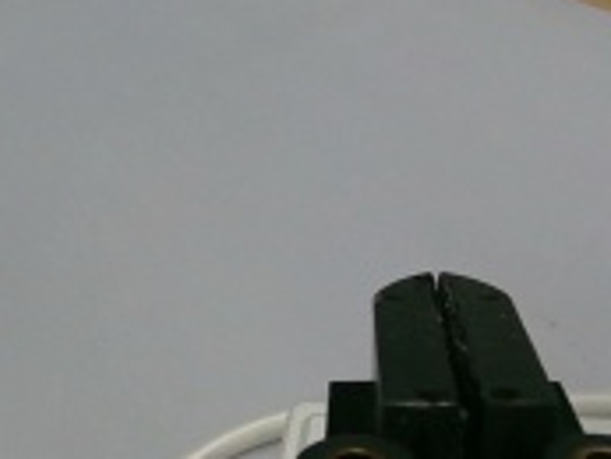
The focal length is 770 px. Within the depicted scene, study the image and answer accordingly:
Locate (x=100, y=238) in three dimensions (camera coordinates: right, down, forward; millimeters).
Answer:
(-68, 3, 267)

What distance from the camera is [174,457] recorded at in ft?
0.653

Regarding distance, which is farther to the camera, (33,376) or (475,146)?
(475,146)

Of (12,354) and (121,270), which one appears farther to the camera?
(121,270)

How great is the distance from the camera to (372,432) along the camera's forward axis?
81mm

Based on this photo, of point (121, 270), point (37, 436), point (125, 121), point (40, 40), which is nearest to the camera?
point (37, 436)

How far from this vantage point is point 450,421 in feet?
0.246

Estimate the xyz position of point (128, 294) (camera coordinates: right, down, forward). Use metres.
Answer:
(-0.055, 0.021, 0.245)

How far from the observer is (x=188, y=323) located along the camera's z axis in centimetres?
23.4

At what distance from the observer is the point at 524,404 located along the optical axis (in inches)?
2.88

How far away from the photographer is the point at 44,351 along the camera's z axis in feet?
0.758

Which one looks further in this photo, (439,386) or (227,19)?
(227,19)

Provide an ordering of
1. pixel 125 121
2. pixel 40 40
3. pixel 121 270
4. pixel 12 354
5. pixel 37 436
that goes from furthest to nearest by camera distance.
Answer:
pixel 40 40 → pixel 125 121 → pixel 121 270 → pixel 12 354 → pixel 37 436

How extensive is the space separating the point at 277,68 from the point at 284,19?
45mm

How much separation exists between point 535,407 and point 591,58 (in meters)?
0.285

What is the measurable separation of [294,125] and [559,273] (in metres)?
0.123

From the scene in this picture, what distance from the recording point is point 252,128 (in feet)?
1.009

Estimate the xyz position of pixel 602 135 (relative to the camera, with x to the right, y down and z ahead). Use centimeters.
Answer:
(11.2, -3.5, 28.4)

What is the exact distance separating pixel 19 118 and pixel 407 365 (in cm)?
28.2

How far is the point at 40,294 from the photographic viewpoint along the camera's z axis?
9.80 inches

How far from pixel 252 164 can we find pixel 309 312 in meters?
0.079

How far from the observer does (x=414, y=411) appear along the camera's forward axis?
0.248 feet

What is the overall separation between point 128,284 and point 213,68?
5.10 inches
